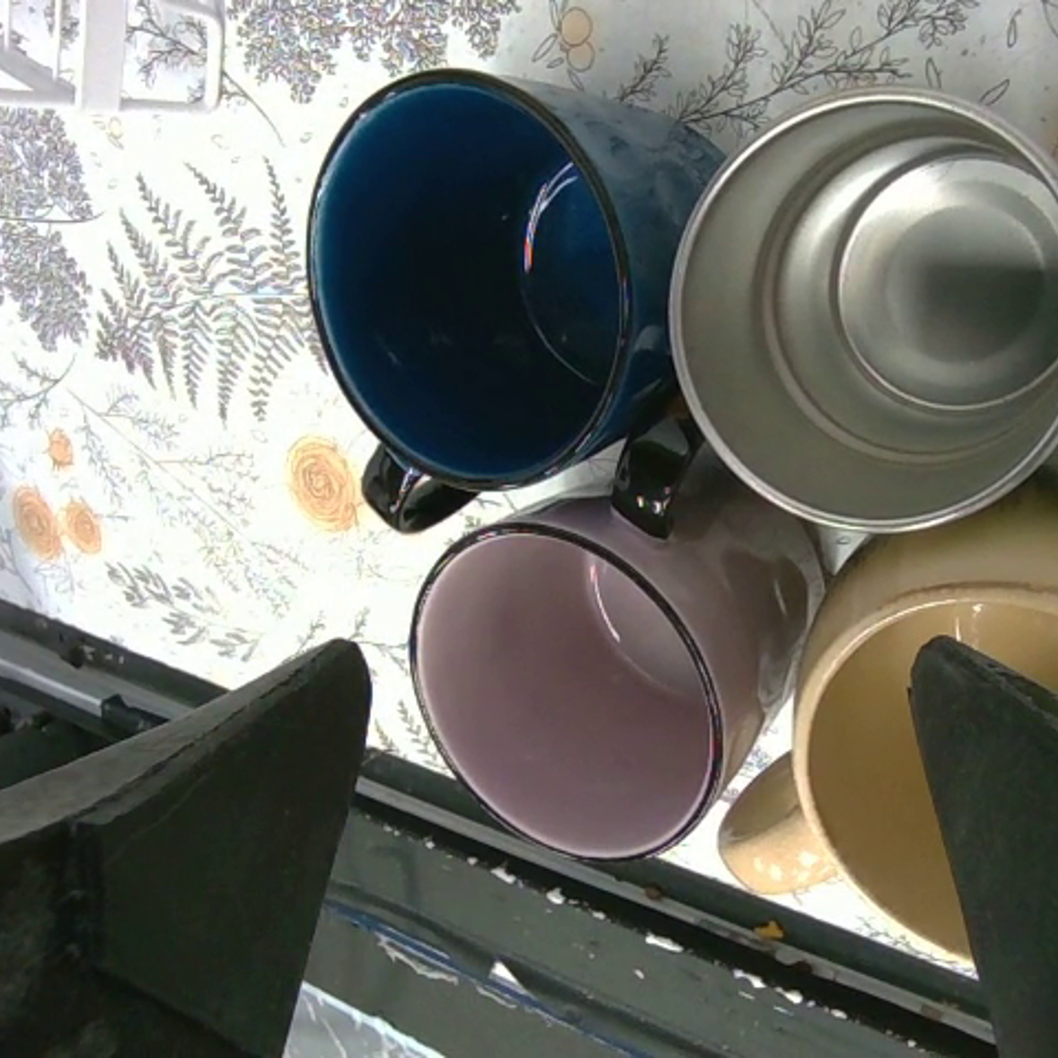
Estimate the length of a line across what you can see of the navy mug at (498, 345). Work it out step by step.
Real span ~ 8.6 cm
Endpoints: (482, 490), (527, 83)
Apparent span = sqrt((527 - 482)**2 + (490 - 83)**2) = 409 px
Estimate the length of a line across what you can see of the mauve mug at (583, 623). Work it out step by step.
Real span ~ 8.2 cm
Endpoints: (466, 539), (750, 744)
Apparent span = sqrt((750 - 466)**2 + (744 - 539)**2) = 350 px
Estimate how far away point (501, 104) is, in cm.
21.0
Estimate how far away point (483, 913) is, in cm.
40.4
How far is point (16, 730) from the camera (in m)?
0.52
